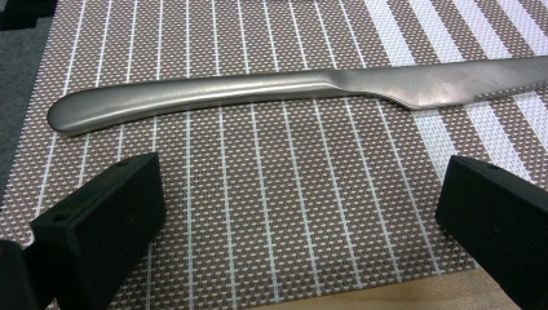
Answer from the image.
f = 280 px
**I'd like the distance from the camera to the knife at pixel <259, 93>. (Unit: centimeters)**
I'd estimate 11.0 cm.

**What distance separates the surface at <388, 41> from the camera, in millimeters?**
Its depth is about 128 mm.

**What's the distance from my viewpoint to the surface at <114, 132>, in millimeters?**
It's about 107 mm away.

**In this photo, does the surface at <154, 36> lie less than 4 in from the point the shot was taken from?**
No

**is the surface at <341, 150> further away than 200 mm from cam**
No

